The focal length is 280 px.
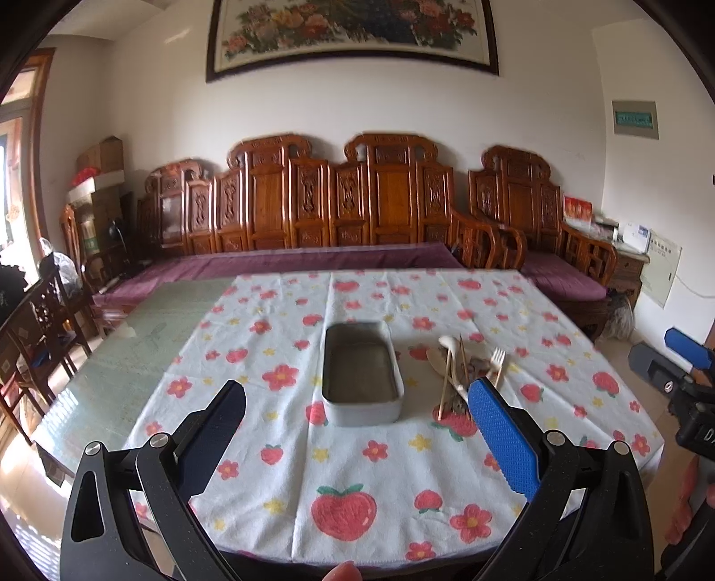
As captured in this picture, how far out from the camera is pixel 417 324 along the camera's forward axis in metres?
0.63

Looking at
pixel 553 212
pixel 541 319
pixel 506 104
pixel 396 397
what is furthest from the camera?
pixel 553 212

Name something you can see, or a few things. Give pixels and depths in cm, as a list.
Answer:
- empty grey metal box [363, 373]: 49.6 cm
- strawberry-print cloth [348, 473]: 32.0 cm

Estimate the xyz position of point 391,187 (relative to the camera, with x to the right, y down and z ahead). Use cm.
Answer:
(18.8, -64.5, 141.5)

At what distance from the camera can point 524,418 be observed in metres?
0.08

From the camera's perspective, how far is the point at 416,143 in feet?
4.34

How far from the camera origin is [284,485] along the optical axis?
0.30 meters

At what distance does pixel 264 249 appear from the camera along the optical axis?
1.50 metres

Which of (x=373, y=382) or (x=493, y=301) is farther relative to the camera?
(x=493, y=301)

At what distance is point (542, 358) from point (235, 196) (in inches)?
65.03

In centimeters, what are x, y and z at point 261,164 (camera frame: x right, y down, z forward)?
(-55.1, -80.7, 137.3)

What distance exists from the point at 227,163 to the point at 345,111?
29.85 inches

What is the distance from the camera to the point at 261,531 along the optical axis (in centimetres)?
23.6

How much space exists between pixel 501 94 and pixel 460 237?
3.479 ft

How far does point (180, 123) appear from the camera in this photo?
4.051 feet

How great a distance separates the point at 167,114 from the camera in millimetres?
1186

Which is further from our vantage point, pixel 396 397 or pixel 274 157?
pixel 274 157

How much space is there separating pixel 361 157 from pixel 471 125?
0.72m
